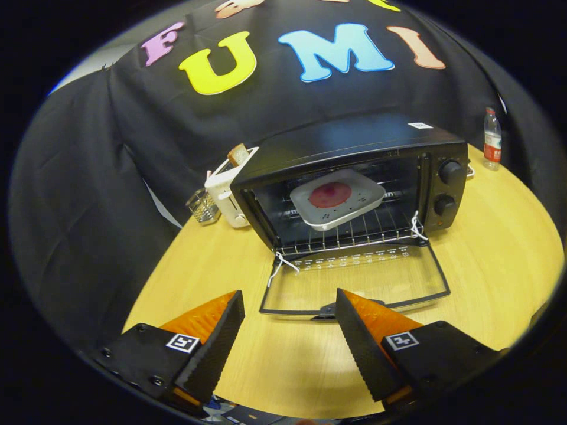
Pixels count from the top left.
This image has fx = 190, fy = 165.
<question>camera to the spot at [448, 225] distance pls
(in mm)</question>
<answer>About 232mm.</answer>
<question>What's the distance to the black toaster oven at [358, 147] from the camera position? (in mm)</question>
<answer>About 205mm.</answer>
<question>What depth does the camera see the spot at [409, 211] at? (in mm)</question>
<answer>About 260mm.</answer>
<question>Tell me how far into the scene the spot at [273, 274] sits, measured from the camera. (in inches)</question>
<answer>About 11in.</answer>
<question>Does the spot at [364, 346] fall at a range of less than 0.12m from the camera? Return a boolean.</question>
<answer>True</answer>
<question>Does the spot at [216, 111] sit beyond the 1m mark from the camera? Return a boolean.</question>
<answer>False</answer>
